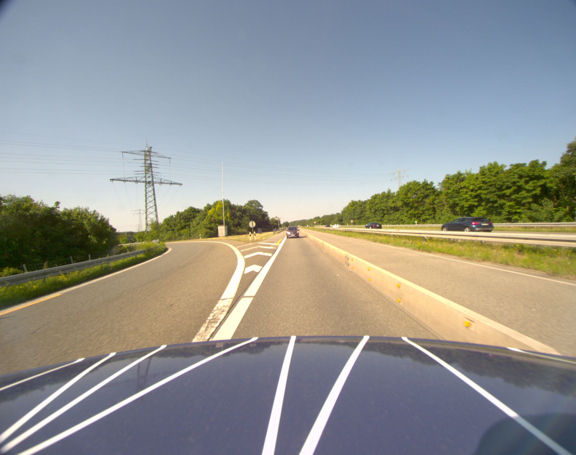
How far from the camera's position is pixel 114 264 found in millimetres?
13479

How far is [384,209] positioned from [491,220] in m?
42.9

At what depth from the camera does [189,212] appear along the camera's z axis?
72000mm

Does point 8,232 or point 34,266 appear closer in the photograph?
point 8,232

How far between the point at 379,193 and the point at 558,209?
39.7m

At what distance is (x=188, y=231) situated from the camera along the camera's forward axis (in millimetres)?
59820

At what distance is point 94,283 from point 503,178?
1490 inches

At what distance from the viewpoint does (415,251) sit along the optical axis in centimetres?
1121

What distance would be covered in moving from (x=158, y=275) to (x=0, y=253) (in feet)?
28.8

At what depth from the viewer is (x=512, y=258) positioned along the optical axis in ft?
22.6

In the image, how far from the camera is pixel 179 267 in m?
10.8

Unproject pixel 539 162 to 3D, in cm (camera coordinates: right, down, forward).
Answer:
(2827, -728, 2351)

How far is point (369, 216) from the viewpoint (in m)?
66.4

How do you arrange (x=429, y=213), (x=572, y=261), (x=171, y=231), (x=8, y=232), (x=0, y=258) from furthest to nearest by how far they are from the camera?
(x=171, y=231) > (x=429, y=213) > (x=8, y=232) > (x=0, y=258) > (x=572, y=261)

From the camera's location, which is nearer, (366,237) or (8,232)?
(8,232)

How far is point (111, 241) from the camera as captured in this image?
22.7 metres

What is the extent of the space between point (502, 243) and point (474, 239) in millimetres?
1008

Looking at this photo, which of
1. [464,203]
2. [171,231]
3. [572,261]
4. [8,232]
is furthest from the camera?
[171,231]

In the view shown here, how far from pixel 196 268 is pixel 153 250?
39.7ft

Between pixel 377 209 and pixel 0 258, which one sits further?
pixel 377 209

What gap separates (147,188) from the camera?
240 ft

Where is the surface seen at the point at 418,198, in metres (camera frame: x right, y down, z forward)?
(26.84, -5.94, 43.48)

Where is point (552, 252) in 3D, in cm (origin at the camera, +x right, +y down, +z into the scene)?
(860, 80, 677)
